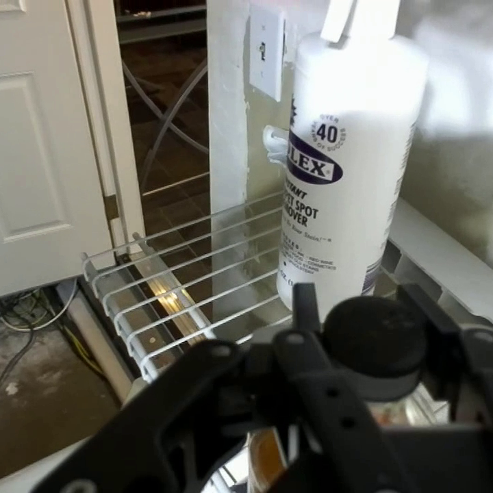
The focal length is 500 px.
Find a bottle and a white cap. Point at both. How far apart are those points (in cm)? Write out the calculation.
Bottle: at (363, 66), depth ~ 27.0 cm
White cap: at (372, 24), depth ~ 26.9 cm
Gap in the image plane ~ 2.2 cm
Depth gap = 27.0 - 26.9 = 0.1 cm
Straight-line distance = sqrt(gap in the image plane**2 + depth gap**2) = sqrt(2.2**2 + 0.1**2) = 2.2 cm
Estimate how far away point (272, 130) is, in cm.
57.9
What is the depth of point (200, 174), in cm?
231.5
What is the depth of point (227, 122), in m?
0.785
